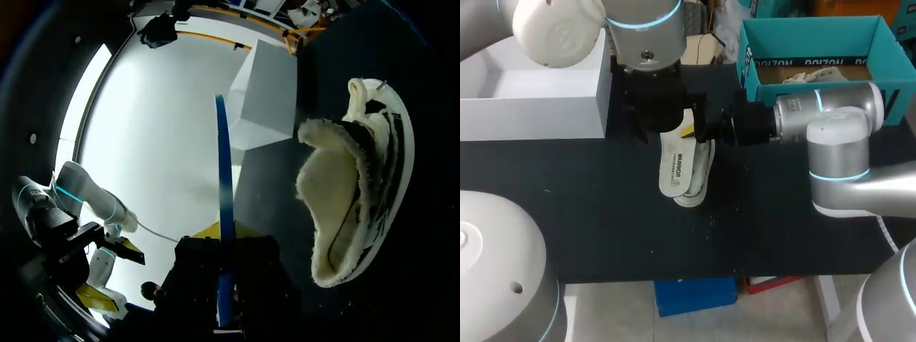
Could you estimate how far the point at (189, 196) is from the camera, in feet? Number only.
4.8
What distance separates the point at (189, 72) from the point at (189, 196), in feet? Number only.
4.4
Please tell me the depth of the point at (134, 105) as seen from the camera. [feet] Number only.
4.3
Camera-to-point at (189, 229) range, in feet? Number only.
4.8
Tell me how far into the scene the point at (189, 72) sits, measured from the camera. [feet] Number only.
4.6
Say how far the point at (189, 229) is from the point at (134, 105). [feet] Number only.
4.8
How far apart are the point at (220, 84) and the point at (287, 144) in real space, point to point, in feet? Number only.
4.7
